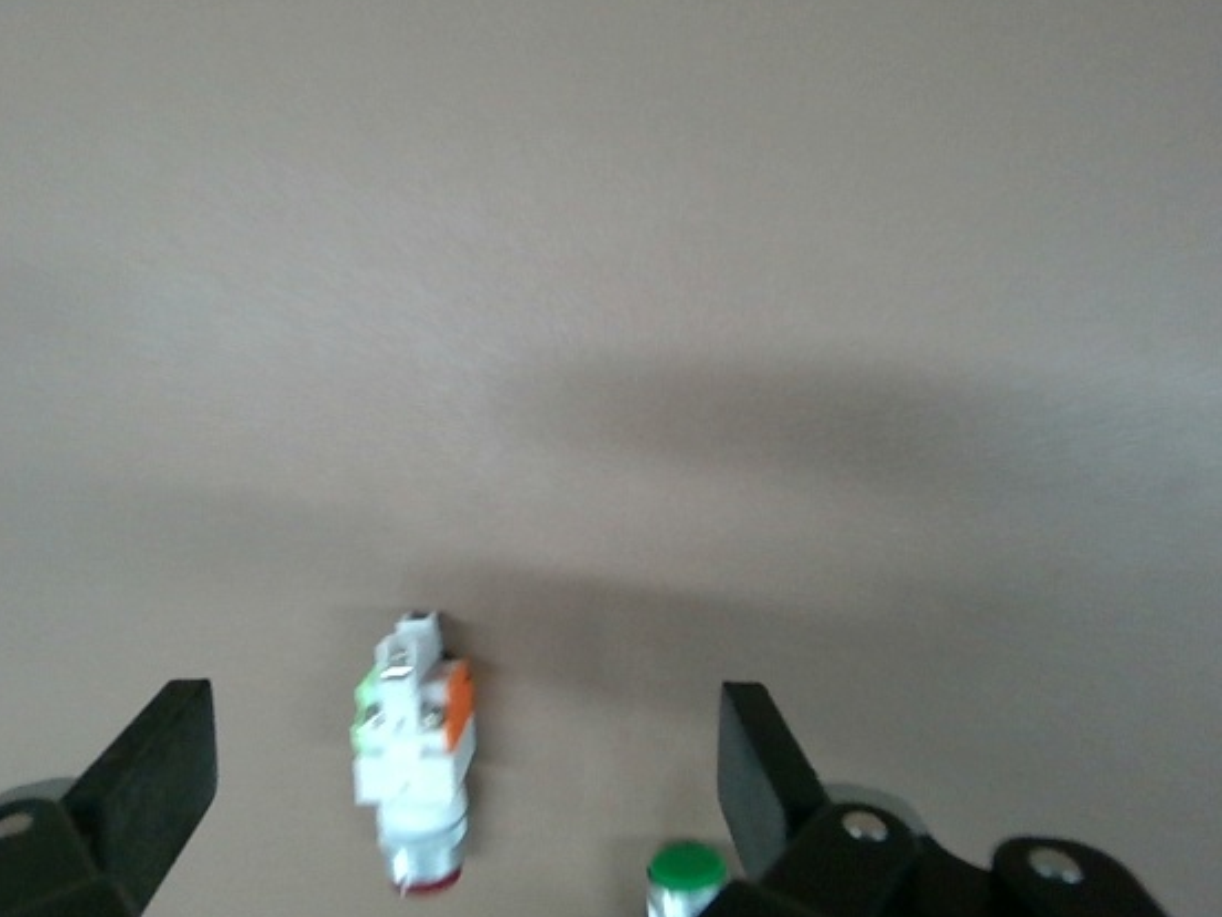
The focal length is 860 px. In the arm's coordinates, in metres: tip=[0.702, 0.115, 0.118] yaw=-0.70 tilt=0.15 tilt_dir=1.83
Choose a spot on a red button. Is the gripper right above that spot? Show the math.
Red button: pixel (415, 754)
Going straight down, the gripper lands at: (534, 594)
Offset right in the image ≈ -0.033 m
Offset up in the image ≈ -0.041 m
Image right, in the arm's axes = (cos(yaw), sin(yaw)) = (cos(-0.70), sin(-0.70)) = (0.765, -0.644)
Image up, in the arm's axes = (-sin(yaw), cos(yaw)) = (0.644, 0.765)
Move = offset right × image right + offset up × image up = -0.033 × (0.765, -0.644) + (-0.041) × (0.644, 0.765) = (-0.052, -0.010) m
Target = tip + move = (0.702, 0.115) + (-0.052, -0.010) = (0.650, 0.105) m
Length of the move = √((-0.052)² + (-0.010)²) = 0.053 m
Lined up (within 0.02 m)? 0.053 ≥ 0.02, so no
